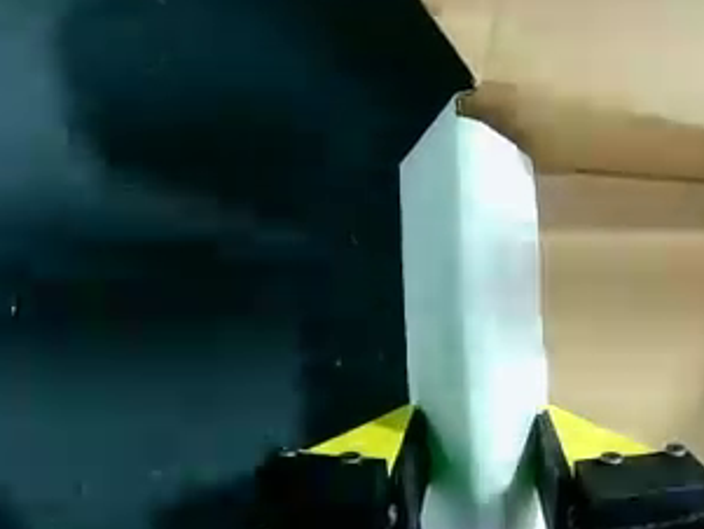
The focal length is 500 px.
How far from the camera would you say pixel <78, 99> is? Write numbers in words.
Eleven centimetres.
Of pixel <511, 113> and the box floor at <681, 310>, which lies nearer to the camera?
Pixel <511, 113>.
Range to pixel <585, 190>? Write numbers in words.
Twelve centimetres.
Compute the depth of pixel <567, 38> in camera coordinates. Write numbers in words.
Eight centimetres.
Not the pixel distance, the real one: how far is pixel <511, 113> from the box floor at <681, 310>? Write numbers in words.
Nine centimetres.
